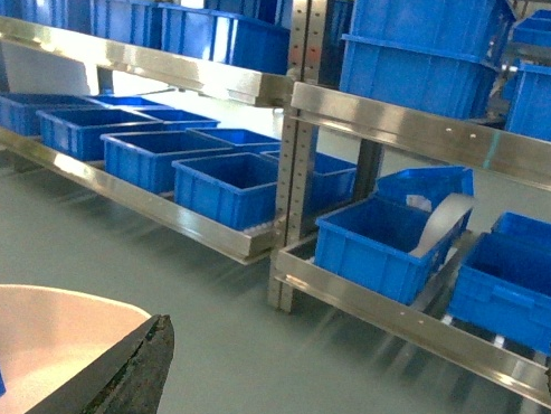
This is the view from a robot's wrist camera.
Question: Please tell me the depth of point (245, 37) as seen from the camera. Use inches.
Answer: 54.0 in

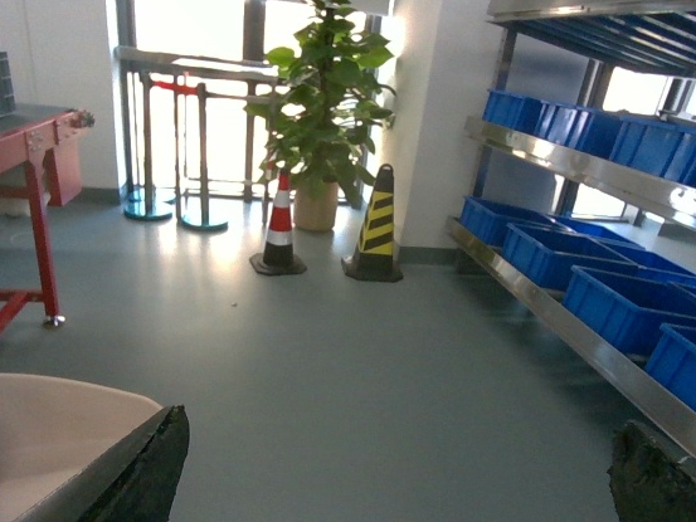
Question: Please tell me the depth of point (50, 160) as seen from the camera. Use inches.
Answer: 78.4 in

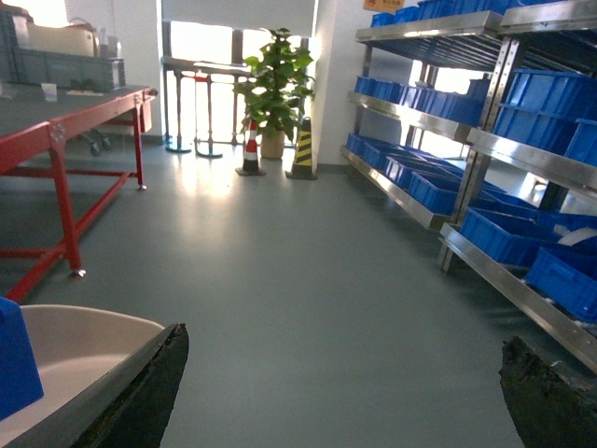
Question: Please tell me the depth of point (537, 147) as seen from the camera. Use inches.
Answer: 63.9 in

